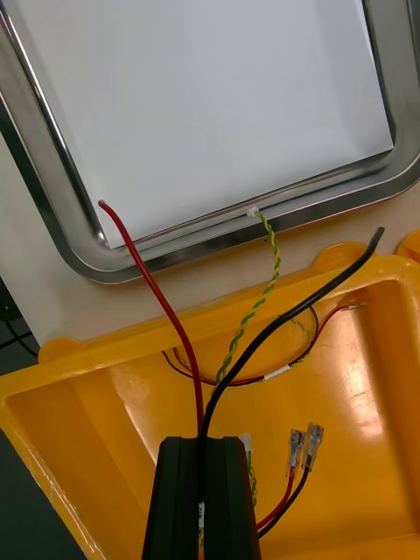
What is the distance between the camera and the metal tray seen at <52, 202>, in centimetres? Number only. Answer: 23.4
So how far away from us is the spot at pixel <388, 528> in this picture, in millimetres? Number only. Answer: 346
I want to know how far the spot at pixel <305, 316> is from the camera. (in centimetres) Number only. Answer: 27.5
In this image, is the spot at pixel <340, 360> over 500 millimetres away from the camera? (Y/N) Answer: N
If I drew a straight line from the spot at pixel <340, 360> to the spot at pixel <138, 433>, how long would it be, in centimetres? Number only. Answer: 19.8
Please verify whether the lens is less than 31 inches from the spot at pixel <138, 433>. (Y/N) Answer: Y
